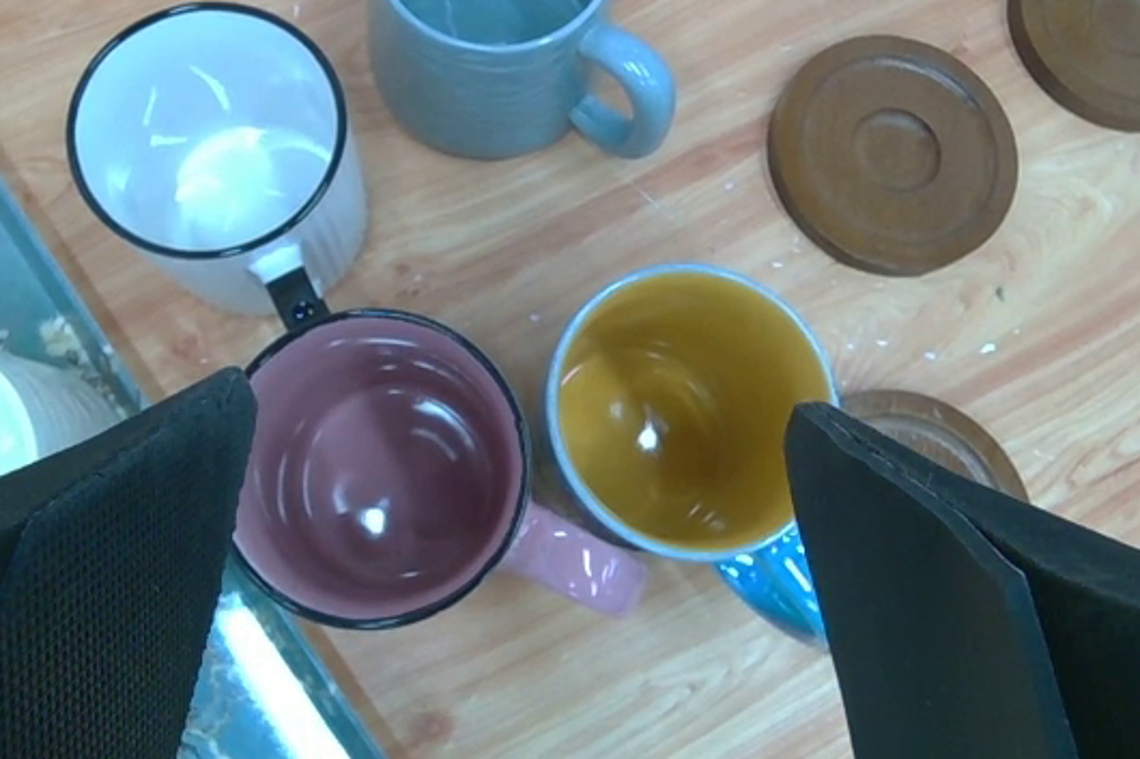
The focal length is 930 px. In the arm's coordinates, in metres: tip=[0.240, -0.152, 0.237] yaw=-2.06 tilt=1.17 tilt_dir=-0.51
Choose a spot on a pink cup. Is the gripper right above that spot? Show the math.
Pink cup: at (386, 508)
Spot straight below the gripper: (496, 480)
Error right in the picture ≈ -0.040 m
Error up in the picture ≈ -0.003 m
Picture right, in the arm's axes = (cos(yaw), sin(yaw)) = (cos(-2.06), sin(-2.06)) = (-0.470, -0.883)
Picture up, in the arm's axes = (-sin(yaw), cos(yaw)) = (0.883, -0.470)
Move = error right × picture right + error up × picture up = -0.040 × (-0.470, -0.883) + (-0.003) × (0.883, -0.470) = (0.016, 0.037) m
Target = tip + move = (0.240, -0.152) + (0.016, 0.037) = (0.256, -0.115) m
Length of the move = √(0.016² + 0.037²) = 0.040 m
Lined up (within 0.02 m)? 0.040 ≥ 0.02, so no
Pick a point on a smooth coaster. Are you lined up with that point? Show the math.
Smooth coaster: at (1128, 3)
Spot straight below the gripper: (496, 480)
Error right in the picture ≈ 0.294 m
Error up in the picture ≈ 0.233 m
Picture right, in the arm's axes = (cos(yaw), sin(yaw)) = (cos(-2.06), sin(-2.06)) = (-0.470, -0.883)
Picture up, in the arm's axes = (-sin(yaw), cos(yaw)) = (0.883, -0.470)
Move = error right × picture right + error up × picture up = 0.294 × (-0.470, -0.883) + 0.233 × (0.883, -0.470) = (0.068, -0.369) m
Target = tip + move = (0.240, -0.152) + (0.068, -0.369) = (0.308, -0.521) m
Length of the move = √(0.068² + (-0.369)²) = 0.375 m
Lined up (within 0.02 m)? 0.375 ≥ 0.02, so no
